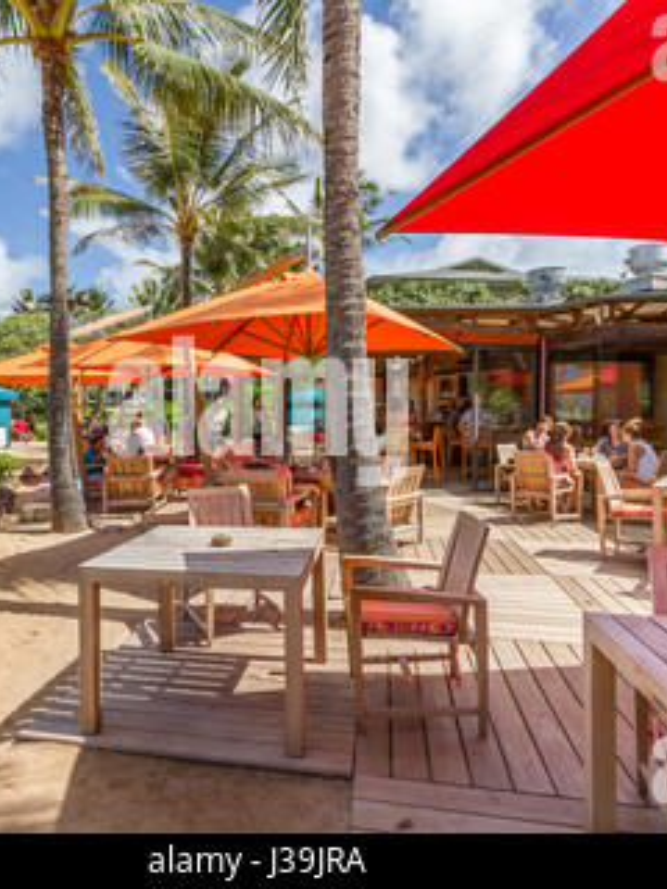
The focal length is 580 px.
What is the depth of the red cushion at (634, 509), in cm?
548.6
